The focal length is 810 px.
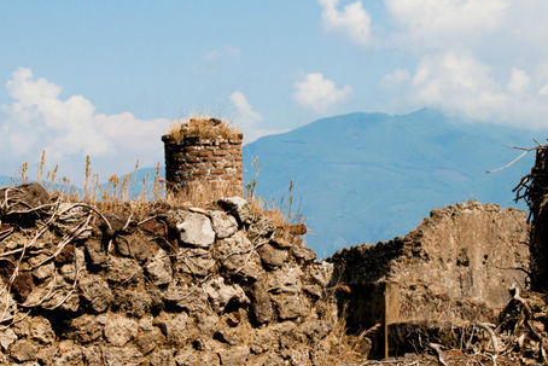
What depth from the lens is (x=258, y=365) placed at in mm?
7533

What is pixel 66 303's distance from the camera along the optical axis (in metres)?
6.45

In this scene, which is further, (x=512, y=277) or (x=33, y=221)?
(x=512, y=277)

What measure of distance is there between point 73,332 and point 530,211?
146 inches

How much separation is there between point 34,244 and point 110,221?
67cm

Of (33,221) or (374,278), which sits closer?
(33,221)

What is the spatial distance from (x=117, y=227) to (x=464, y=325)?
9.72 feet

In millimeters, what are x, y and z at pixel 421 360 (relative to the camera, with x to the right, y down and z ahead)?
(936, 1123, 5015)

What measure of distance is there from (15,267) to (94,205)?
0.86 meters

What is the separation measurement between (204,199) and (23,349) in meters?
2.63

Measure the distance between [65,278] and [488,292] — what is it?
36.2 feet

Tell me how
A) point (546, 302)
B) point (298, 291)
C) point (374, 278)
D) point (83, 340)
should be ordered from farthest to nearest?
point (374, 278) > point (298, 291) > point (83, 340) > point (546, 302)

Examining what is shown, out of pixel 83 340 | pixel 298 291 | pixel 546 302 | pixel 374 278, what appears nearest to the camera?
pixel 546 302

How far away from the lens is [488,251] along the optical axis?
15.8 m

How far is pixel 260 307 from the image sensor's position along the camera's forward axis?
7.61m

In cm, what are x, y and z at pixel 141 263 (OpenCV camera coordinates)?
(-114, 70, 698)

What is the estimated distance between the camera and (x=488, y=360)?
5084mm

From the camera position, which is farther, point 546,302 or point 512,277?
point 512,277

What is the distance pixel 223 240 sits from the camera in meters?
7.51

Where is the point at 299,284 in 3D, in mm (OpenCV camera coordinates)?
(257, 999, 7890)

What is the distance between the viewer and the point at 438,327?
690 cm

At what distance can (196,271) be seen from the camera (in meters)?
7.27

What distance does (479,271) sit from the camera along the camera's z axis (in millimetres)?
15753
